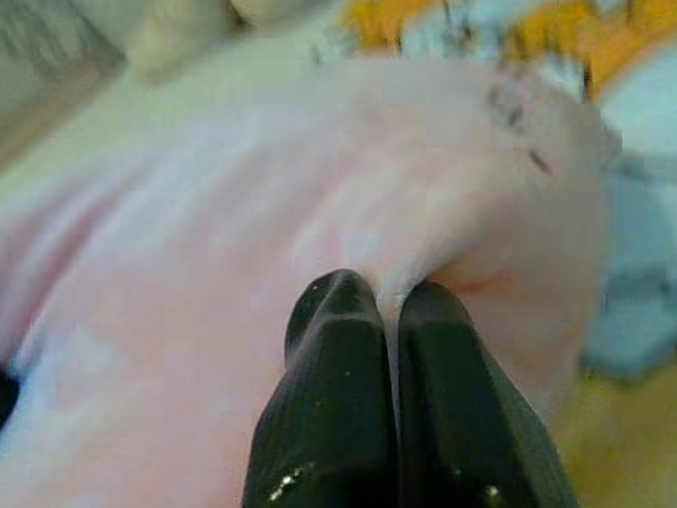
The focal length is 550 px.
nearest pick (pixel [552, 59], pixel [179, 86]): Pixel [552, 59]
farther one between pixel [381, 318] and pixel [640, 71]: Pixel [640, 71]
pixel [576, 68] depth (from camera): 0.41 m
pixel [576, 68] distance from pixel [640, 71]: 0.05 m
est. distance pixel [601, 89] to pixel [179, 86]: 0.71 m
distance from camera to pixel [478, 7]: 0.58 m
